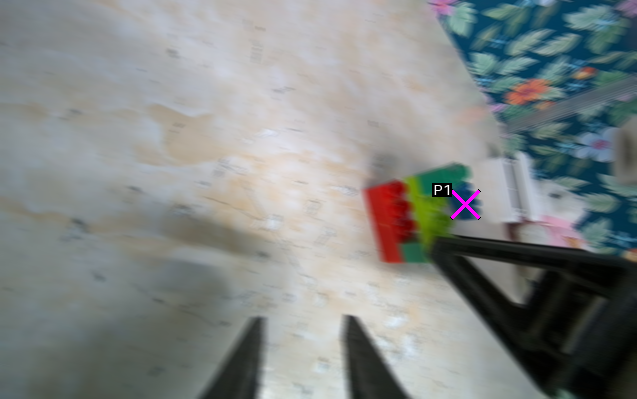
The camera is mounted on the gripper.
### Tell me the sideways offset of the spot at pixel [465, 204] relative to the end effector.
right 22.2 cm

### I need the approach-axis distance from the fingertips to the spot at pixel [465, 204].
21.2 cm

